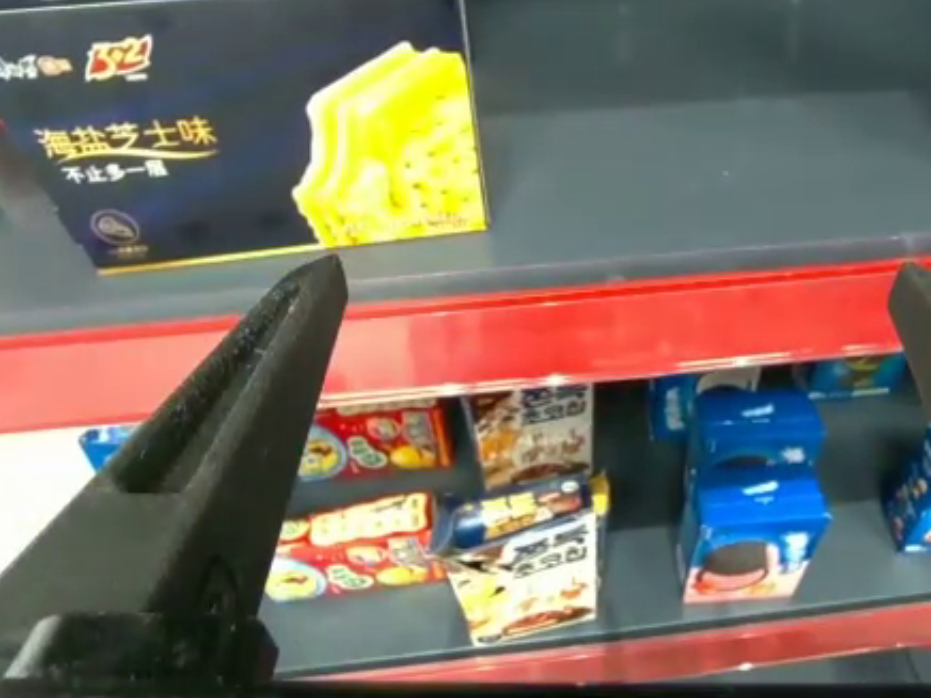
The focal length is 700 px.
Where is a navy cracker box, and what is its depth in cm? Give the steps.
Position in the image: (229, 99)
Endpoints: (5, 129), (468, 82)
Apparent size = √((468 − 5)² + (129 − 82)²) = 465 px
Actual size ≈ 15.8 cm
Distance from the camera = focal length × actual size ÷ apparent size = 700 × 15.8 ÷ 465 = 23.8 cm
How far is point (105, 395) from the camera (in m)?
0.283
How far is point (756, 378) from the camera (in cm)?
64.2
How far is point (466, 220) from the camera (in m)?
0.288
